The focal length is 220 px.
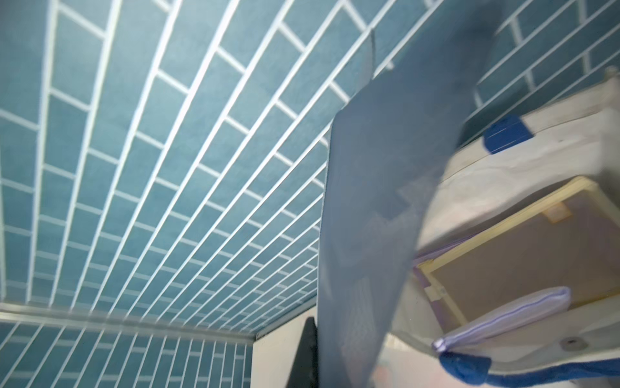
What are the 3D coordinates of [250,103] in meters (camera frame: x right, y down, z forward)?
(-0.081, -0.116, 0.283)

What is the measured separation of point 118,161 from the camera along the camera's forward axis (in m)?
0.312

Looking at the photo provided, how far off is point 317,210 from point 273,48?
26.3 cm

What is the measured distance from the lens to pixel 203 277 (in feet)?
1.779

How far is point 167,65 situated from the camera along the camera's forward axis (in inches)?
9.62

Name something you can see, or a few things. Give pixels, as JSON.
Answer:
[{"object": "pouch", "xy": [372, 208]}]

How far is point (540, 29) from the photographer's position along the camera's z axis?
0.883 ft

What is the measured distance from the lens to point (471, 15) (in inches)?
9.82

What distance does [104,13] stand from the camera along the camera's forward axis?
0.210m

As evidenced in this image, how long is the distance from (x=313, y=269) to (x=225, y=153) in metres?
0.375

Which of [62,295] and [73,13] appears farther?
[62,295]

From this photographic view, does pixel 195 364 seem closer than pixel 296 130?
No

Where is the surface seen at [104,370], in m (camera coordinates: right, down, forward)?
(-0.541, 0.413, 0.565)

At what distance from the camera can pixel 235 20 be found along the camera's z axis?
0.226m

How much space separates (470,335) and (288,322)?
0.627 meters

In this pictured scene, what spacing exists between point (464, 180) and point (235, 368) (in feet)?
2.912

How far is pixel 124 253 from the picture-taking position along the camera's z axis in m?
0.445

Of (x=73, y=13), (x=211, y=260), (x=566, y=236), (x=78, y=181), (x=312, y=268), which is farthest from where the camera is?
(x=312, y=268)
